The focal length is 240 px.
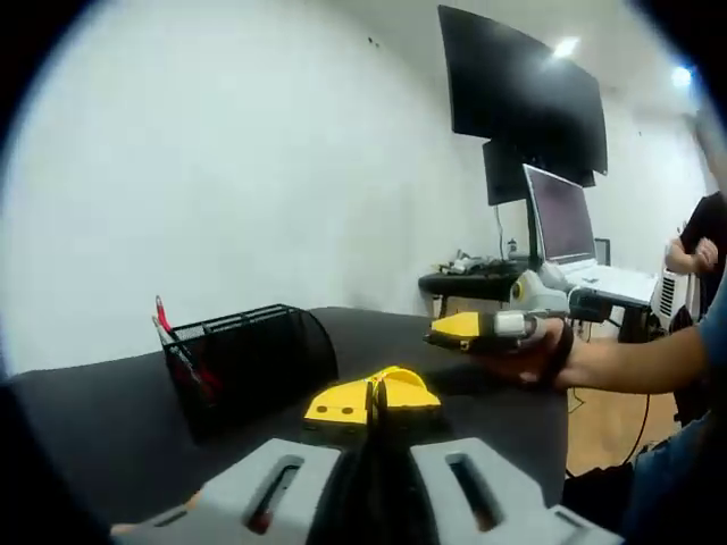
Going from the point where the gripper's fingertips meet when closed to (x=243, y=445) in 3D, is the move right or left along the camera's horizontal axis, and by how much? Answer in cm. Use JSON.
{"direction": "left", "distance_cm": 12.6}

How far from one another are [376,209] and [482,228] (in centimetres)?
142.6

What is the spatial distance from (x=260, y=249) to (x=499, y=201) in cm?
108.0

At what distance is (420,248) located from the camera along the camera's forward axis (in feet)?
4.363

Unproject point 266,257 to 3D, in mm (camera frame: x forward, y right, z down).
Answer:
(663, -299, -43)

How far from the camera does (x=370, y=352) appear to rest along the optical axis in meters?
0.417

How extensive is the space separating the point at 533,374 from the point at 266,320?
0.372m

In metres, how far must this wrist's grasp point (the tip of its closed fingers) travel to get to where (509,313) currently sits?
0.174

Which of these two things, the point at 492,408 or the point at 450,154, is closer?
the point at 492,408

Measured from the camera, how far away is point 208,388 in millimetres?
237

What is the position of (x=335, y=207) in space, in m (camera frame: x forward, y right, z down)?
(0.872, -0.120, -0.242)

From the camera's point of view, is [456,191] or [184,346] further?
[456,191]

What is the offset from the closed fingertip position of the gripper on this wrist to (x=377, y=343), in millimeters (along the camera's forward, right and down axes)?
(335, 22, 91)

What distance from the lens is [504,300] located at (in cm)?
103.2

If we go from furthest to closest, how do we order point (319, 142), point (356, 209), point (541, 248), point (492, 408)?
point (356, 209)
point (319, 142)
point (541, 248)
point (492, 408)

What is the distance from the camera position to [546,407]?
18.4 cm

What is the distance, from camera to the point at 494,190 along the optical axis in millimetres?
1059

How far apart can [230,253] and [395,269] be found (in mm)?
781

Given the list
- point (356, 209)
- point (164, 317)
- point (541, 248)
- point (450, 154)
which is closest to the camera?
point (164, 317)

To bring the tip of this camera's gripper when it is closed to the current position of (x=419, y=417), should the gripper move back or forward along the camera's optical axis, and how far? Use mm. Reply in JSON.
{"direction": "back", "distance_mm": 50}

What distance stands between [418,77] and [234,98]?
1.568m

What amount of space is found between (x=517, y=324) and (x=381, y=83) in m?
1.440

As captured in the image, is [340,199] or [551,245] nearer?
[551,245]

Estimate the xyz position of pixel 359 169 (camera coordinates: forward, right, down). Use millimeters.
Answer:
(968, -36, -439)

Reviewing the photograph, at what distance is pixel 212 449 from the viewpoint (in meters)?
0.158

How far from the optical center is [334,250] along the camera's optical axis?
0.873m

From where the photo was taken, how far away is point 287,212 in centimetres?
71.9
